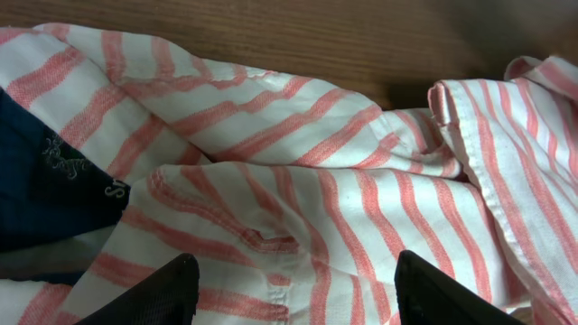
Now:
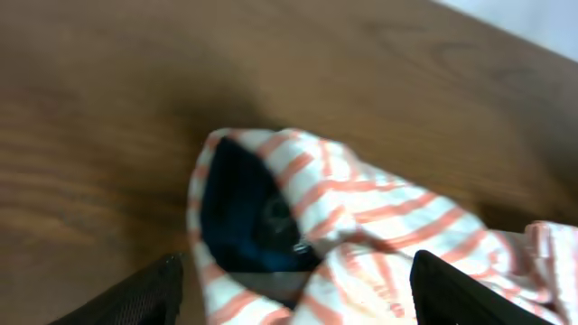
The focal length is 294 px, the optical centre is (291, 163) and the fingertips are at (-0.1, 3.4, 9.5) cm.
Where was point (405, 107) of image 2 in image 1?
out of view
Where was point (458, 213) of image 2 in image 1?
[337, 95]
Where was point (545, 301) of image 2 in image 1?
[454, 173]
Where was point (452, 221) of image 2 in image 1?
[329, 106]
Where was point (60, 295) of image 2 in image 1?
out of view
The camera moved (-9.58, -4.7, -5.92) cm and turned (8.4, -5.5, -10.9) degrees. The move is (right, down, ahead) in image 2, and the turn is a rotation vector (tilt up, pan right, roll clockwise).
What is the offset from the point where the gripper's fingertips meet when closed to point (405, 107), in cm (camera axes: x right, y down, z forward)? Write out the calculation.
In image 1: out of view, so can't triangulate
Estimated depth ~ 30.0 cm
Right of the camera ~ 11.8 cm
Down from the camera ~ -5.7 cm
Offset = (right, down, depth) - fingertips = (11.8, -5.7, 30.0) - (-0.1, 3.4, 9.5) = (11.9, -9.1, 20.5) cm
If I closed now, would that point be between the fingertips? no
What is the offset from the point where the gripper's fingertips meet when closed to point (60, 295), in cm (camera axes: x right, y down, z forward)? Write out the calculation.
In image 1: out of view, so can't triangulate
Estimated depth ~ 15.1 cm
Right of the camera ~ -12.0 cm
Down from the camera ~ 6.9 cm
Offset = (right, down, depth) - fingertips = (-12.0, 6.9, 15.1) - (-0.1, 3.4, 9.5) = (-11.9, 3.5, 5.6) cm
If I closed now, would that point be between the fingertips? no
